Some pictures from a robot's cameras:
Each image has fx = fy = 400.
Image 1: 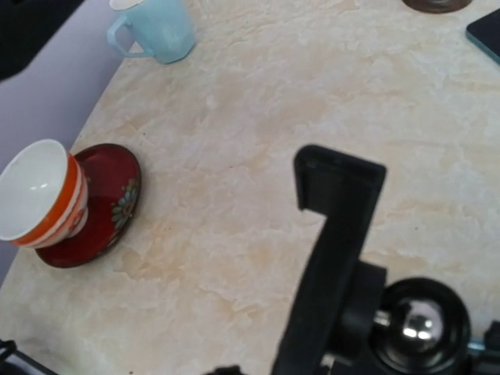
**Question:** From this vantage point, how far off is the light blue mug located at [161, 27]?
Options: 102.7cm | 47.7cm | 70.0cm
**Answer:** 47.7cm

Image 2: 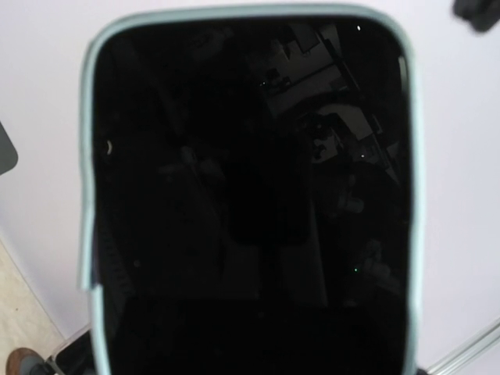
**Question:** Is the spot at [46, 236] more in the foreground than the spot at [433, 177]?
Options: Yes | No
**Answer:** Yes

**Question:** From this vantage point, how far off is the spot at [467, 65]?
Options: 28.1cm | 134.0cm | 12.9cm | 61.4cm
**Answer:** 61.4cm

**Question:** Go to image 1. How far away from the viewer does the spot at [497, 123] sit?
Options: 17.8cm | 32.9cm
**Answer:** 32.9cm

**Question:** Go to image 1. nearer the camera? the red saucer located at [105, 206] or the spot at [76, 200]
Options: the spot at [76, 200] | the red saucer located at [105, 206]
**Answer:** the spot at [76, 200]

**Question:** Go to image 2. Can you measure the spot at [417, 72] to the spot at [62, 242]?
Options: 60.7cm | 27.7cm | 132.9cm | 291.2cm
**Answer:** 60.7cm

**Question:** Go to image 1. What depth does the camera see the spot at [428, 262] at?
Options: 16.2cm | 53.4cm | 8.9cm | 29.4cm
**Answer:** 29.4cm

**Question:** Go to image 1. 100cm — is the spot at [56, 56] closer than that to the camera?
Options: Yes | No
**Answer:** Yes

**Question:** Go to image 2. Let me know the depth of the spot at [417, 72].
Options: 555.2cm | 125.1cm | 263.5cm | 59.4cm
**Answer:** 59.4cm

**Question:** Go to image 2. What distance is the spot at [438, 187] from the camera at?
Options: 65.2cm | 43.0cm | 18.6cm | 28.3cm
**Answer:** 65.2cm

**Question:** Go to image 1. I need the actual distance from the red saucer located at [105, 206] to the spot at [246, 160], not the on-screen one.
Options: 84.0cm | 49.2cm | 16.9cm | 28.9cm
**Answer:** 16.9cm

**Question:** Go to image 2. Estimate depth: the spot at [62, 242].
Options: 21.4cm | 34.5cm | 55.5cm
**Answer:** 55.5cm

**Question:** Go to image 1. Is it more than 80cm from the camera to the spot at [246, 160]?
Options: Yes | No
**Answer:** No

